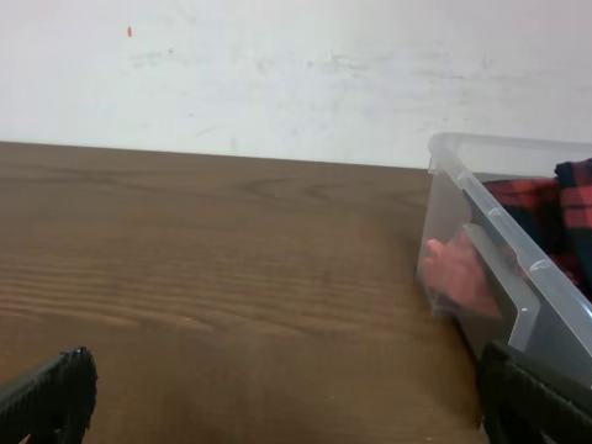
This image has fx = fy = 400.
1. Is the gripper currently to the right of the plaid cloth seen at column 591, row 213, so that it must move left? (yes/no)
no
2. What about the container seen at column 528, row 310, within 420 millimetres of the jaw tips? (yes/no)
yes
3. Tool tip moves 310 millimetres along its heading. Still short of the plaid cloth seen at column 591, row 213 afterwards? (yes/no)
no
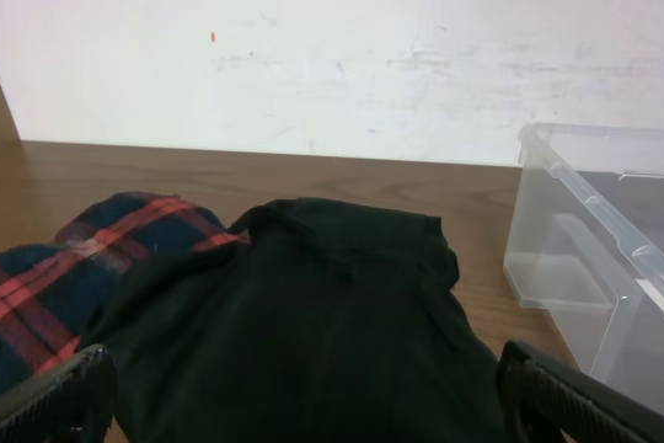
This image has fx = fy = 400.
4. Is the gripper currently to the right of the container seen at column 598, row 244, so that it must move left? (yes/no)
no
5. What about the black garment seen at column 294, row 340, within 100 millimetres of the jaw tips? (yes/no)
no
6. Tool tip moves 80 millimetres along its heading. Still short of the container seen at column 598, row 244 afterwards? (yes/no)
yes
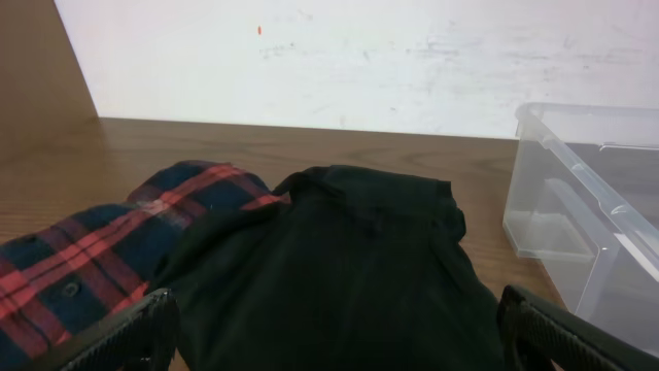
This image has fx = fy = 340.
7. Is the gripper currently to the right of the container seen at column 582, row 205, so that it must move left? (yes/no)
no
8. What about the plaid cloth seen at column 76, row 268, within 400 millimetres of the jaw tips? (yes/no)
yes
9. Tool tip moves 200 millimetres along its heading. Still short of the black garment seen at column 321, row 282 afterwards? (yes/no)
no
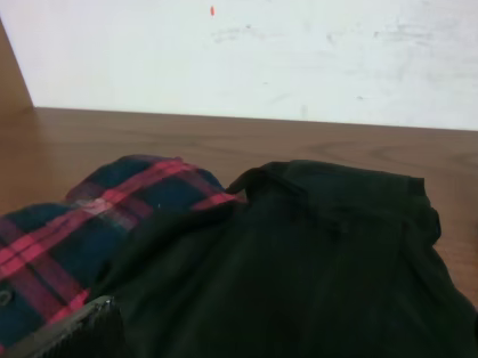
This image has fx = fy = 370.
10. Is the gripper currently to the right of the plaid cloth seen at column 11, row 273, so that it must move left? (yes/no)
yes
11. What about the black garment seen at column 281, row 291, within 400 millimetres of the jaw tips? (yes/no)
yes
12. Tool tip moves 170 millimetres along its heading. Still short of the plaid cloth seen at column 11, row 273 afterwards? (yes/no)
no
